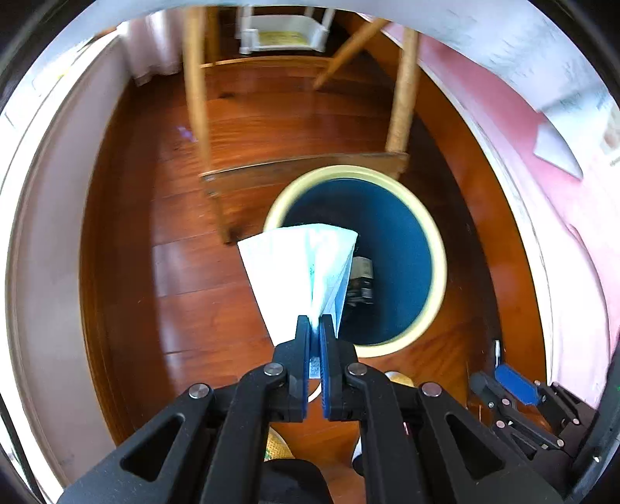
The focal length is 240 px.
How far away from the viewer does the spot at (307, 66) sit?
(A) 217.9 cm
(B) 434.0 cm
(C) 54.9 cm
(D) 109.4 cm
(C)
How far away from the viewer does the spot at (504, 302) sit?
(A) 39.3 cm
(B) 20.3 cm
(A)
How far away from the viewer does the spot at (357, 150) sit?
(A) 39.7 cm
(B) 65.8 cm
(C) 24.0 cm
(B)
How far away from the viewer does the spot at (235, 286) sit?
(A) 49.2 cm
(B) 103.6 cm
(A)
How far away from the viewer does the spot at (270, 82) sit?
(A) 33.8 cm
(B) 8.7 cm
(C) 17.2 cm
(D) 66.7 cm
(D)
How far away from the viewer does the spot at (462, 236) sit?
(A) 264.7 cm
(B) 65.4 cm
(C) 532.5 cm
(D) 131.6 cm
(B)
